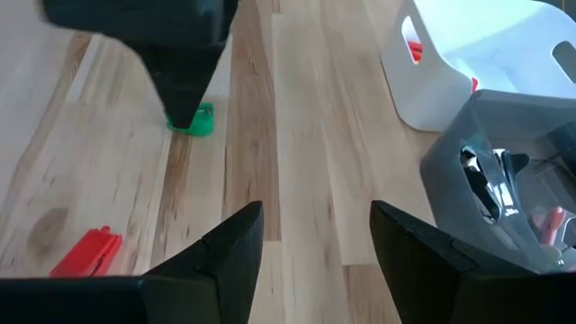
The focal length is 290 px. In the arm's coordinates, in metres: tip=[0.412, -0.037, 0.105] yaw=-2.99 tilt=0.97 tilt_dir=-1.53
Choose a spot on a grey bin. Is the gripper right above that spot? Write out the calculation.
Grey bin: at (510, 194)
Where the gripper would land: (282, 279)
Error right in the image: about 0.130 m
Error up in the image: about 0.038 m
Image right, in the arm's axes = (cos(yaw), sin(yaw)) = (cos(-2.99), sin(-2.99)) = (-0.989, -0.151)
Image up, in the arm's axes = (-sin(yaw), cos(yaw)) = (0.151, -0.989)
Move = error right * image right + error up * image up = 0.130 * (-0.989, -0.151) + 0.038 * (0.151, -0.989) = (-0.123, -0.057) m
Goal = tip + move = (0.412, -0.037) + (-0.123, -0.057) = (0.289, -0.094) m
Distance to move = sqrt((-0.123)^2 + (-0.057)^2) = 0.136 m
Lined up (within 0.02 m)? 0.136 >= 0.02, so no
